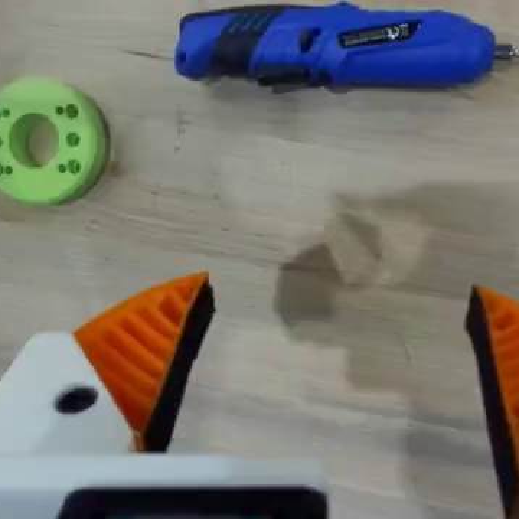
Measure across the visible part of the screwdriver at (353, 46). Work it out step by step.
Real span ≈ 21.8 cm
Endpoints: (176, 46), (511, 46)
Span in pixels = 511 - 176 = 335 px
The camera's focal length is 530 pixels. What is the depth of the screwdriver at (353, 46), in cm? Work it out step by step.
Distance = focal length · real span / span in pixels = 530 · 21.8 / 335 = 34.5 cm
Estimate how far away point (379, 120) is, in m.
0.37
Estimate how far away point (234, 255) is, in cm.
38.0
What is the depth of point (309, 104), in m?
0.37
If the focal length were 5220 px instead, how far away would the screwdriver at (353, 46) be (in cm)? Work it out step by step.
Distance = focal length · real span / span in pixels = 5220 · 21.8 / 335 = 339.7 cm
